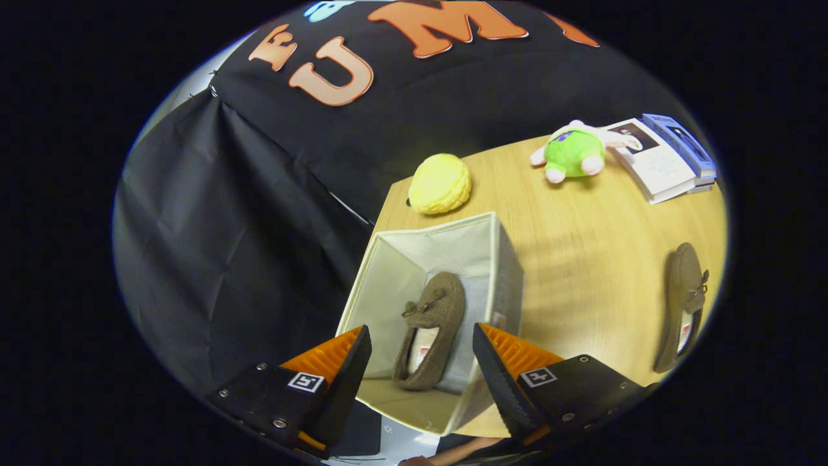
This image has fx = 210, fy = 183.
direction to move the yellow plush to reach the green plush toy, left or right: right
The horizontal direction the open storage box at pixel column 395, row 271 must move in the image to reach the green plush toy is right.
Along the image's vertical axis, the open storage box at pixel column 395, row 271 is displaced from the yellow plush in this direction: down.
Pushing the green plush toy to the yellow plush moves it, in depth from the camera, farther
For the open storage box at pixel column 395, row 271 versus the green plush toy in the camera frame, the vertical direction is down.
